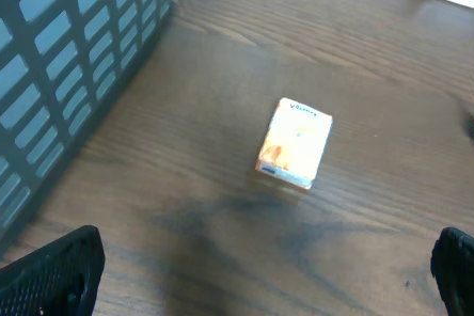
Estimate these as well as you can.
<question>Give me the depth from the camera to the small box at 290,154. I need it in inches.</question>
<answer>~12.0in</answer>
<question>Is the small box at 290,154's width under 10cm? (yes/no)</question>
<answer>yes</answer>
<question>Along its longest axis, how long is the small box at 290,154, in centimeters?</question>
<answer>~7.4cm</answer>
